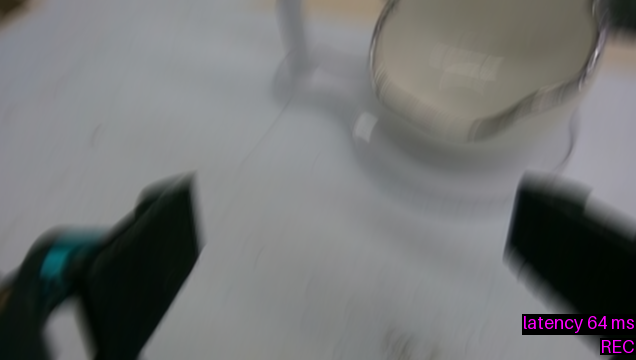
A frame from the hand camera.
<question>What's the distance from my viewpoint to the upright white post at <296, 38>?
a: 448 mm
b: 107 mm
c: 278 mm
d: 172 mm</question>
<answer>c</answer>
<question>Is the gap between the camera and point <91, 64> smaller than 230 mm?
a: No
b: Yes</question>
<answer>a</answer>
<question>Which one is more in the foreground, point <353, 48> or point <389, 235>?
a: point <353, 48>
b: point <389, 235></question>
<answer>b</answer>
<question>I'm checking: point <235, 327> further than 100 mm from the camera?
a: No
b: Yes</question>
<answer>b</answer>
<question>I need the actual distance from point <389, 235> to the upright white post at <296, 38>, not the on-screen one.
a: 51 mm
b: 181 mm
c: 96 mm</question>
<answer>b</answer>
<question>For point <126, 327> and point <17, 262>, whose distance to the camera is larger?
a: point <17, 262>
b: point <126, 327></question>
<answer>a</answer>
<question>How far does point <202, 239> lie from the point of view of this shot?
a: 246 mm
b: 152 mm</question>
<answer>a</answer>
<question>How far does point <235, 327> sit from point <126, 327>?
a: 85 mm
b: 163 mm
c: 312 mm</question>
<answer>b</answer>
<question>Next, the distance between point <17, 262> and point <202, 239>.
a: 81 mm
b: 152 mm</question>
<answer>b</answer>
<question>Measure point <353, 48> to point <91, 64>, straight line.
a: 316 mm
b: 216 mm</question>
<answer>a</answer>
